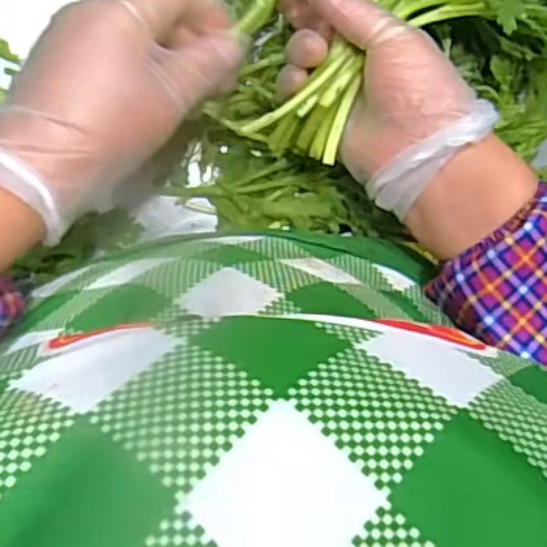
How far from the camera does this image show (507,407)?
17.9 centimetres

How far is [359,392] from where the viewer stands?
0.562 feet

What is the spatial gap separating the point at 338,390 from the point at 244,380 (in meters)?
0.02

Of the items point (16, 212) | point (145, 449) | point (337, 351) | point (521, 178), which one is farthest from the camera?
point (521, 178)

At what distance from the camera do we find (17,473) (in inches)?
6.28

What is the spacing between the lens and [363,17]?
0.34 m

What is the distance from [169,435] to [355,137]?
22.5 centimetres

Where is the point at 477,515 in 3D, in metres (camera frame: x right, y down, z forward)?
(0.042, 0.049, 0.155)

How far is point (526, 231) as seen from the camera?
30.2 centimetres

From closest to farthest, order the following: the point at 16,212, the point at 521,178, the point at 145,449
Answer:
the point at 145,449 → the point at 16,212 → the point at 521,178

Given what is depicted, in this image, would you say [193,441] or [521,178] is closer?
[193,441]

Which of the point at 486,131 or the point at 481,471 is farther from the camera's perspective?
the point at 486,131

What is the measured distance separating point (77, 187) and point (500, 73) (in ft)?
0.82

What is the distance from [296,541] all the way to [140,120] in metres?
0.20

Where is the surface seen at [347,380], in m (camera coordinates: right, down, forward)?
(0.017, 0.024, 0.174)

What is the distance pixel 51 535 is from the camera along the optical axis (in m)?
0.15

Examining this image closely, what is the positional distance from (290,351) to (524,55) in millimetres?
304

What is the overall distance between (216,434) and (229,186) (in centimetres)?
28.1

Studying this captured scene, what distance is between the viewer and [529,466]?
164mm

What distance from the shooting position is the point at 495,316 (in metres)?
0.32

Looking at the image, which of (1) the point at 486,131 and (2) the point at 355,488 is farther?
(1) the point at 486,131

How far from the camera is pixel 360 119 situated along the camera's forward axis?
35.0cm

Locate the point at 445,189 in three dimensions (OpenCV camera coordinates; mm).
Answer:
(79, -38, 335)
